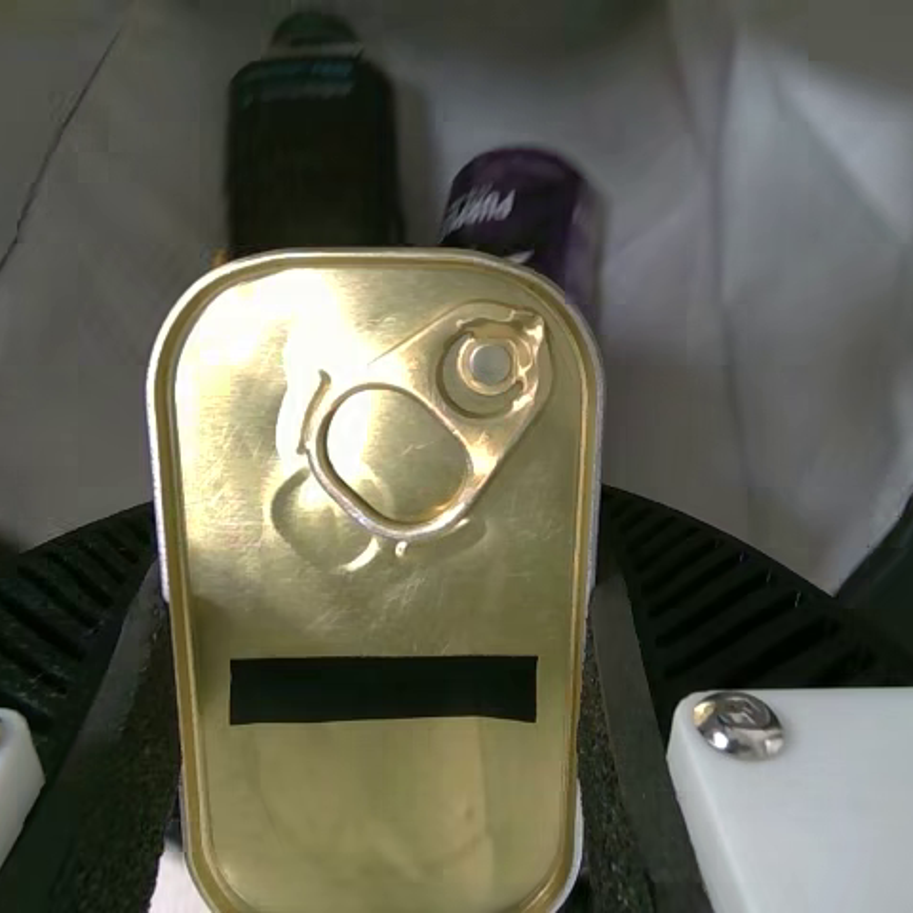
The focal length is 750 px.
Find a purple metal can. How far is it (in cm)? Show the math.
Location: (522, 204)
Endpoints: (455, 178), (595, 247)
Span in pixels = √((595 - 455)² + (247 - 178)²) = 156 px
Actual span ≈ 5.5 cm
Depth = focal length · actual span / span in pixels = 750 · 5.5 / 156 = 26.4 cm
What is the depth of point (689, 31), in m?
0.364
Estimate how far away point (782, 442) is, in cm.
26.9
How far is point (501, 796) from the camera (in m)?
0.097
